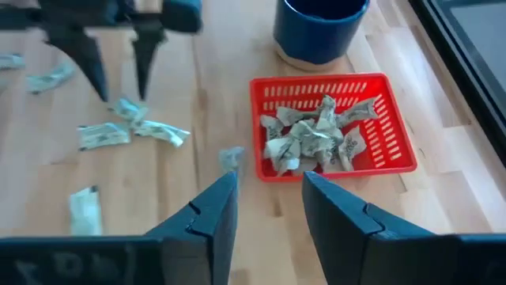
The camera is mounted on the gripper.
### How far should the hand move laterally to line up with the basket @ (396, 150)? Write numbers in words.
Five inches to the right

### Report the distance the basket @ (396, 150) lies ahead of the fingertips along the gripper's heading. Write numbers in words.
Six inches

